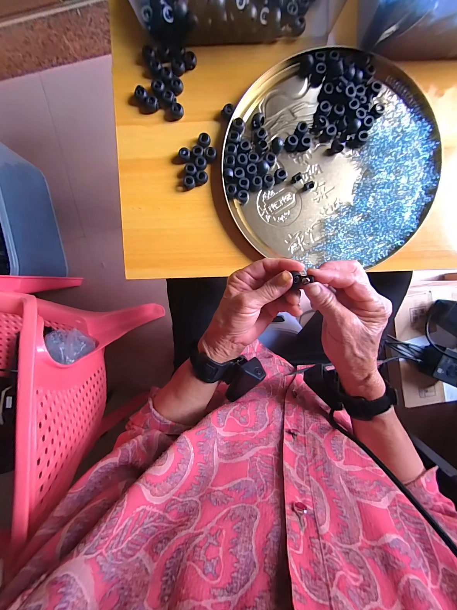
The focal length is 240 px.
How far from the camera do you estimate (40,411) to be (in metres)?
0.268

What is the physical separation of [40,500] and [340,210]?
0.505 metres

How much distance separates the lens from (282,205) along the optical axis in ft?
1.125

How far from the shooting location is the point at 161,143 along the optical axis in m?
0.340

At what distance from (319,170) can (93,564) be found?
0.463 metres

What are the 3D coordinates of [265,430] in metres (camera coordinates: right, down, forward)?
(0.045, 0.155, 0.292)

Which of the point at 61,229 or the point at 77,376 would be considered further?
the point at 61,229

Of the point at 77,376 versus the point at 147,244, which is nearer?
the point at 147,244

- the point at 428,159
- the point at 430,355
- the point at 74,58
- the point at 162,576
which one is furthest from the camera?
the point at 74,58

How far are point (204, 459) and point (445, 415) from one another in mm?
1142

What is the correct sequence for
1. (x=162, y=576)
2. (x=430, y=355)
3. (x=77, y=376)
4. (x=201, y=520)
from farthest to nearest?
(x=430, y=355) > (x=77, y=376) > (x=201, y=520) > (x=162, y=576)

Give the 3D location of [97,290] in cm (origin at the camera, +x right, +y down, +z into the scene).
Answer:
(-50.2, -5.4, 90.8)

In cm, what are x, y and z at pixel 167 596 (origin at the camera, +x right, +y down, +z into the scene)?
(-3.9, 18.6, 15.1)

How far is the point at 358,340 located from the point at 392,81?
0.364 metres

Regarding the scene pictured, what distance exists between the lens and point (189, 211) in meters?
0.351

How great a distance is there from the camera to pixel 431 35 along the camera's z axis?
0.961 ft

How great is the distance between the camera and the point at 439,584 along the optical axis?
176mm

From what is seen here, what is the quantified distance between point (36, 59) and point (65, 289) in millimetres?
771

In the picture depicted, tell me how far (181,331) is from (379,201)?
437 millimetres

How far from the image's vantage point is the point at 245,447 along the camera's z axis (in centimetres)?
27.0

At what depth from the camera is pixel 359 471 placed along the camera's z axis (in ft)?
0.815

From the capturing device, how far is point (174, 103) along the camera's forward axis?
0.322 m

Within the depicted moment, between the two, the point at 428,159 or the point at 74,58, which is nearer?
the point at 428,159
